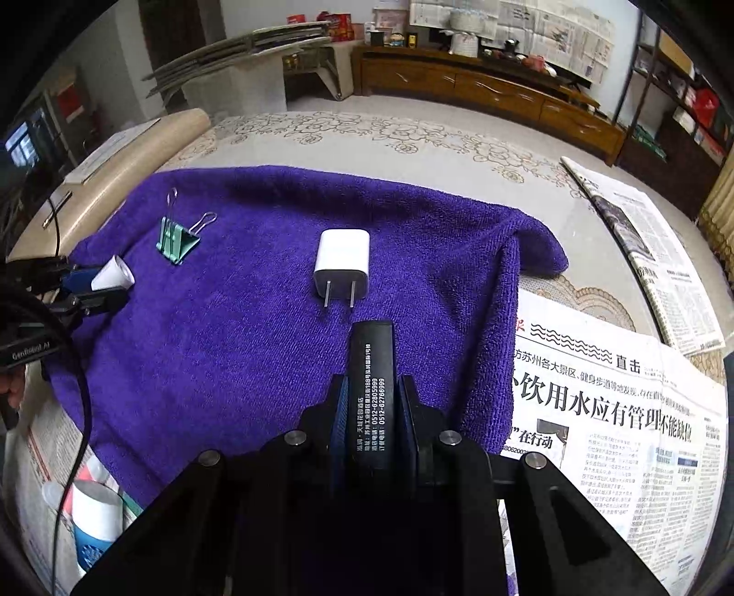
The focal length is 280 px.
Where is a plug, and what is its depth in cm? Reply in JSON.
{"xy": [342, 257], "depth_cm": 13.6}
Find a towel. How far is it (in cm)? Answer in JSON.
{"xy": [220, 346], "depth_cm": 14.0}
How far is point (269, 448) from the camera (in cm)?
7.0
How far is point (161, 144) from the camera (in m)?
0.280
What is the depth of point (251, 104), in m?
1.020
